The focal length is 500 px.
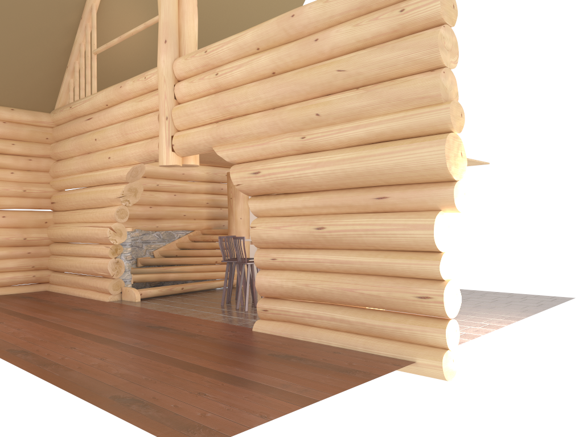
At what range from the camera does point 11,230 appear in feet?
38.9

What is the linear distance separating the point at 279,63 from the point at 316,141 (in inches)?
55.6

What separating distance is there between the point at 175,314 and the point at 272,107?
392 centimetres

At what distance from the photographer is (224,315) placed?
28.0 ft

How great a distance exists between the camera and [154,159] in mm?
9400

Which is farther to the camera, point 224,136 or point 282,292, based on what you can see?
point 224,136

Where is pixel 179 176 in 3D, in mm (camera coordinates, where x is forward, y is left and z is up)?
(13022, 2886, 1094)

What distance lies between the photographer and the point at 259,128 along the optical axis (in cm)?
730

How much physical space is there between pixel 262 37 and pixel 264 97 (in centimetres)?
89

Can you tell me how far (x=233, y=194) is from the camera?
503 inches

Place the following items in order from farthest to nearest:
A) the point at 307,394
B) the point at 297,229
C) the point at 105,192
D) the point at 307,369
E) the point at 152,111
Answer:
the point at 105,192 → the point at 152,111 → the point at 297,229 → the point at 307,369 → the point at 307,394

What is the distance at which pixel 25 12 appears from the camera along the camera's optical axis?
1082cm

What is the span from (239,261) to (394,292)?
404cm

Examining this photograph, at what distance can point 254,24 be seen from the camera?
14410 millimetres

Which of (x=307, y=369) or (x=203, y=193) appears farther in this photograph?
(x=203, y=193)

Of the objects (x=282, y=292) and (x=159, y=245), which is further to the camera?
(x=159, y=245)

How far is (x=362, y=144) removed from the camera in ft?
20.4

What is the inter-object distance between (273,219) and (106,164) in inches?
200

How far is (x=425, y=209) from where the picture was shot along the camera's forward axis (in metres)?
5.63

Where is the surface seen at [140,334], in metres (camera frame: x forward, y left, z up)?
(7.04, 2.10, -1.62)

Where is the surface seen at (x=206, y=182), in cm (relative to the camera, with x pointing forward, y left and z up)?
(1377, 231, 97)

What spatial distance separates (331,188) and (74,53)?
8.52m

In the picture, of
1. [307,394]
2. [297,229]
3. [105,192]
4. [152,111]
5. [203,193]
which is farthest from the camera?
[203,193]
